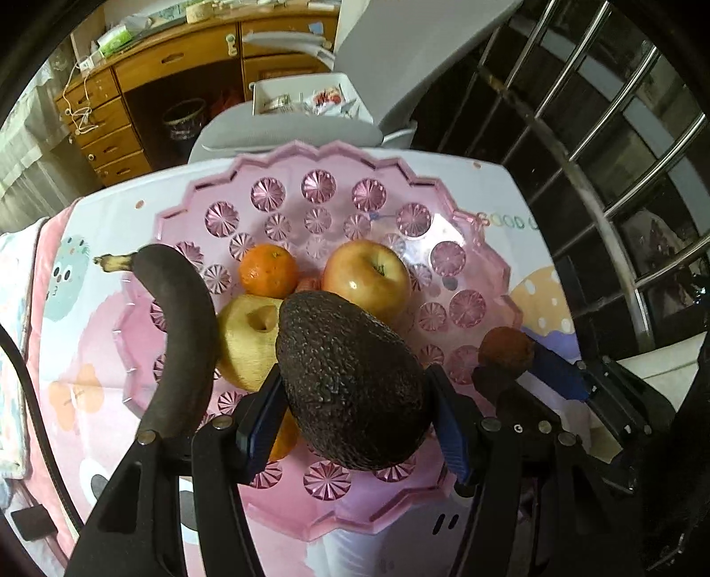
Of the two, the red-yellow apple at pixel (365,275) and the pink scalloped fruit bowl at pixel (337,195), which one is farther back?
The pink scalloped fruit bowl sits farther back.
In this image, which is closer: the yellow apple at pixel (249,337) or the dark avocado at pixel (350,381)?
The dark avocado is nearer the lens.
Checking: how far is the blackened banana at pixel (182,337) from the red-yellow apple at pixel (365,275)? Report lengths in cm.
Looks like 11.2 cm.
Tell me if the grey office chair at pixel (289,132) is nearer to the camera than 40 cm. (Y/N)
Y
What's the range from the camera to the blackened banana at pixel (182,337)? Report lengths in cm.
Roughly 12.2 cm from the viewpoint.
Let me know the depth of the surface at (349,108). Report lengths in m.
About 0.510 m.
